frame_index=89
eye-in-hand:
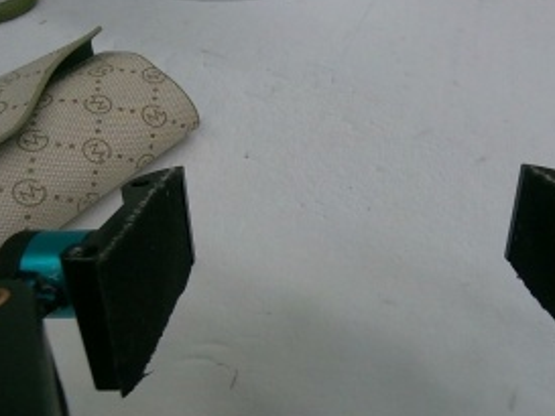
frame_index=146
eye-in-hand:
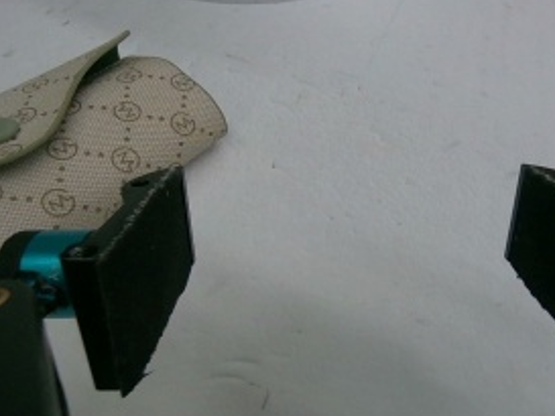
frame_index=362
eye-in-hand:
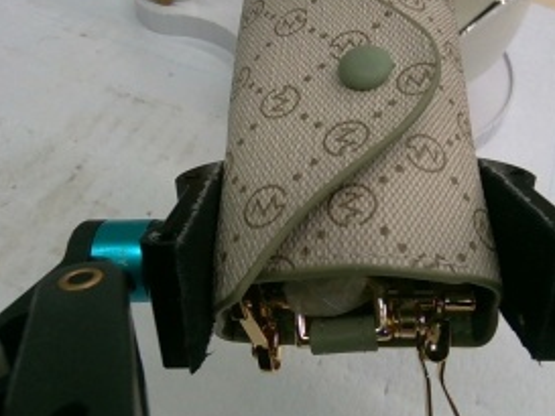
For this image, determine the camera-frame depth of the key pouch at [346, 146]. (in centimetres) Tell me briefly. Around 9.0 centimetres.
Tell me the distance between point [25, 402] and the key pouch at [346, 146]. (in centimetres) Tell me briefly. About 6.7 centimetres.
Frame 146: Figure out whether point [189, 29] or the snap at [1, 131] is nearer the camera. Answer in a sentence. The snap at [1, 131] is closer.
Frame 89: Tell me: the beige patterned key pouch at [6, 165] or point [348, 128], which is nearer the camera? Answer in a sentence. That would be the beige patterned key pouch at [6, 165].
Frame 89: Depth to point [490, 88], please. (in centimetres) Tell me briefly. 20.8 centimetres or so.
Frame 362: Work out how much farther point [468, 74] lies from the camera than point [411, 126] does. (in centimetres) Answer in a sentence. The gap is 10.7 centimetres.
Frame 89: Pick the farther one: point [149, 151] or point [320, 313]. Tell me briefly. Point [149, 151], by depth.
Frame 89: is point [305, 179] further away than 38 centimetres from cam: Nope
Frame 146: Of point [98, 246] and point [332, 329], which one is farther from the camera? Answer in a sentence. The more distant is point [332, 329].
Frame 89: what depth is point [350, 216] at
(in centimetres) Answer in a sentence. It's 15.9 centimetres away.
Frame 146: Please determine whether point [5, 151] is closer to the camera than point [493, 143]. Yep
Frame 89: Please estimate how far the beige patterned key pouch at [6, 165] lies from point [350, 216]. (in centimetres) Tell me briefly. About 11.0 centimetres, straight-line.
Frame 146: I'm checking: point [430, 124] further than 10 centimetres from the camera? Yep
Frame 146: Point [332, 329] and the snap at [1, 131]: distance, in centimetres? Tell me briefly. approx 11.2 centimetres
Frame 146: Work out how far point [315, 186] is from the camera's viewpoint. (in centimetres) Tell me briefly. About 16.7 centimetres.
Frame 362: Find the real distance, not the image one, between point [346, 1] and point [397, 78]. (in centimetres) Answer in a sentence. My estimate is 3.0 centimetres.
